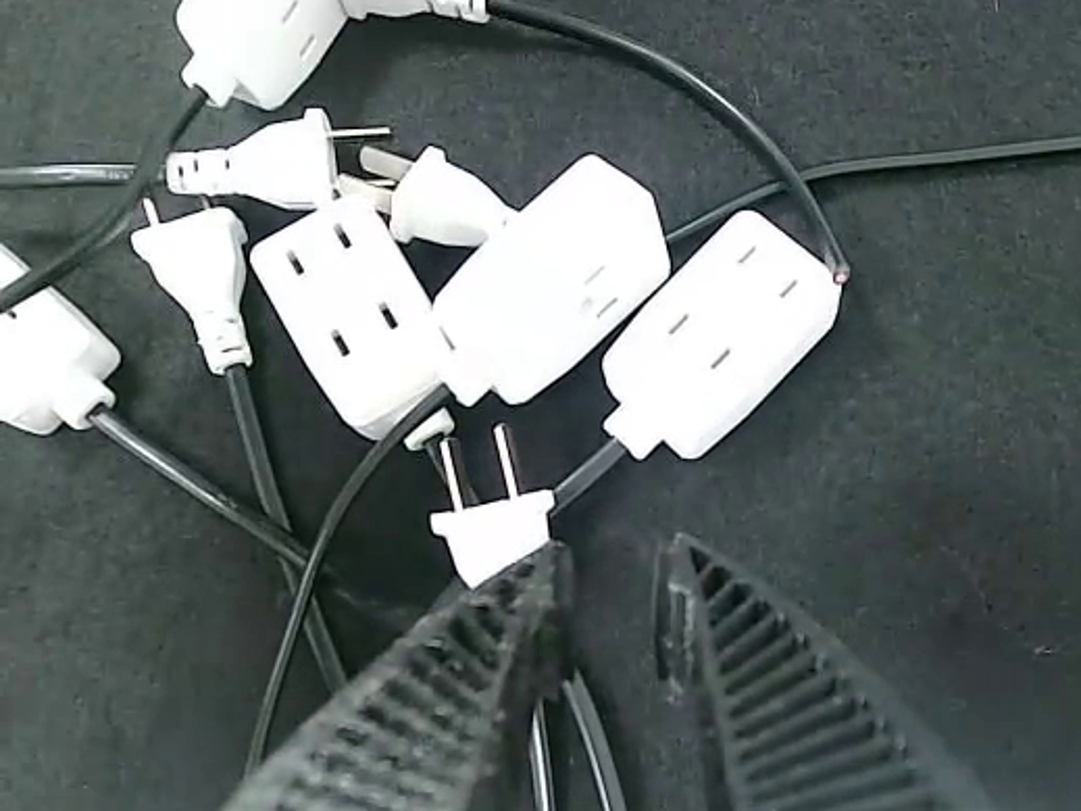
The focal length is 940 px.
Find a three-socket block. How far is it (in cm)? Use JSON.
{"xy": [353, 307], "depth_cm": 20.7}
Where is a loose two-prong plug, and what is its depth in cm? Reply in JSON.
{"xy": [490, 515], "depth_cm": 19.2}
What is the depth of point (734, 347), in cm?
19.5
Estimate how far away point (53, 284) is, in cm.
24.0
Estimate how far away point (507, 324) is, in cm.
19.5
